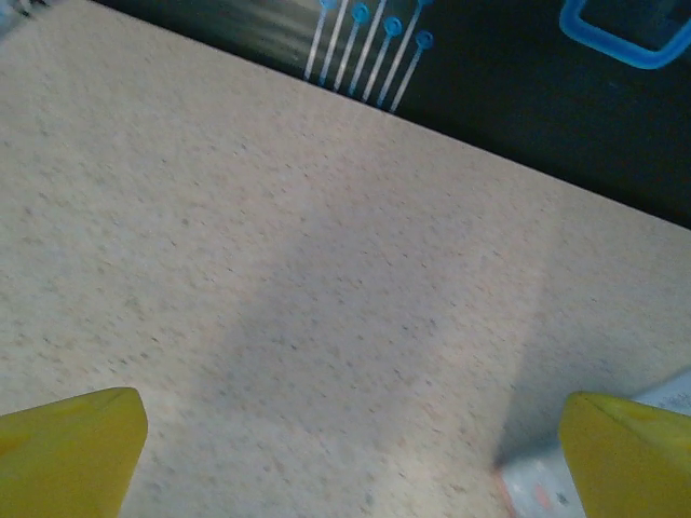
Checking: how far is the point at (68, 188) from my camera right now? A rough figure will do.
Answer:
31 centimetres
how far between the point at (118, 274) and the point at (107, 435)
A rough figure will do.
Answer:
23 centimetres
Let me check the distance from the point at (397, 164) to the point at (659, 246). A rough figure will do.
Answer:
35 centimetres
Is the point at (107, 435) or the point at (217, 325) the nearer one?
Answer:
the point at (107, 435)
Is the point at (150, 342) set back farther from the camera than the point at (659, 246)? (yes/no)
Answer:
no
What's the 3D distance the point at (68, 188) to the point at (217, 325)? A rough figure will do.
Answer:
16 centimetres
From where the camera stands, is the point at (118, 274) or the point at (397, 164) closer?
Answer:
the point at (118, 274)
